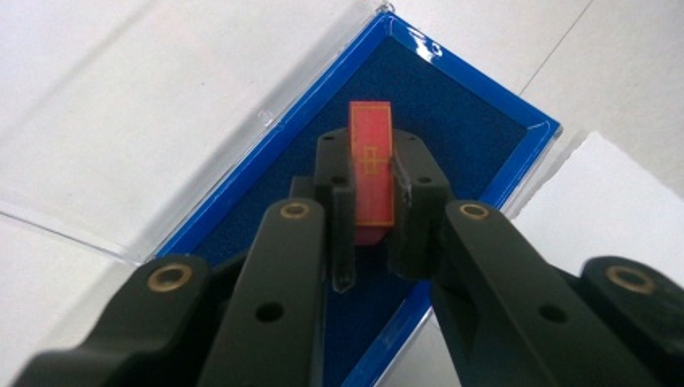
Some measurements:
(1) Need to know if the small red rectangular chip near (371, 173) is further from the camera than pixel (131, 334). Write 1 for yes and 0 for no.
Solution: 1
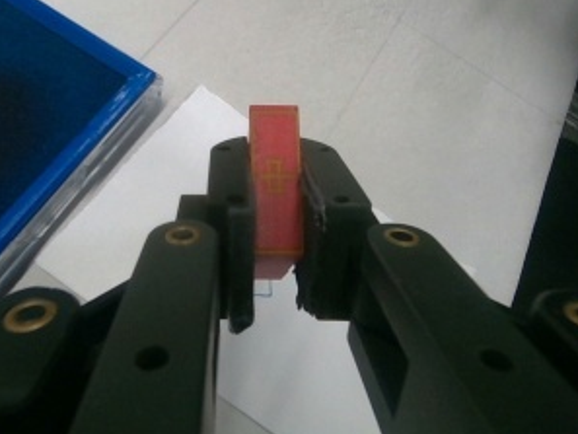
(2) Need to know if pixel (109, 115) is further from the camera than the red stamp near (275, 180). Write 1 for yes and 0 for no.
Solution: 1
